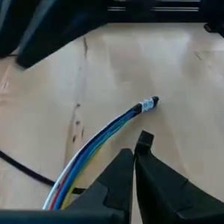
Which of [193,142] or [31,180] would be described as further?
[193,142]

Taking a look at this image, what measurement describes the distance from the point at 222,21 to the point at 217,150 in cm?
30.1

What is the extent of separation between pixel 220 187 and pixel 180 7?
356mm

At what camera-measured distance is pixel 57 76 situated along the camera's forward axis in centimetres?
29.0

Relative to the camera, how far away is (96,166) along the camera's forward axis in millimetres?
190

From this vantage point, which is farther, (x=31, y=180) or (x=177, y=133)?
(x=177, y=133)

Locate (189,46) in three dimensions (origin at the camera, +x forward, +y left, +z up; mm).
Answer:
(359, -112, 96)

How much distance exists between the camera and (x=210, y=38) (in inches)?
15.15

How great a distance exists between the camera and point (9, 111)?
0.239 meters

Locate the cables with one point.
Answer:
(93, 142)

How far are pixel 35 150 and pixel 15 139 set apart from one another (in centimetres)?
2.3

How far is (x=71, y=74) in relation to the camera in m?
0.292

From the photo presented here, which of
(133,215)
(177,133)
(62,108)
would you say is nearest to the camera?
(133,215)

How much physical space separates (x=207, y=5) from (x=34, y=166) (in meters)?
0.384

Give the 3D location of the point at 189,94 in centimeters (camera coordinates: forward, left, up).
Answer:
(26.6, -8.4, 1.9)

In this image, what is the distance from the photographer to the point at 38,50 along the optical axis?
197 mm

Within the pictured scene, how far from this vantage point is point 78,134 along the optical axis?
0.709 ft

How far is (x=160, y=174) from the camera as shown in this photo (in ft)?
0.256
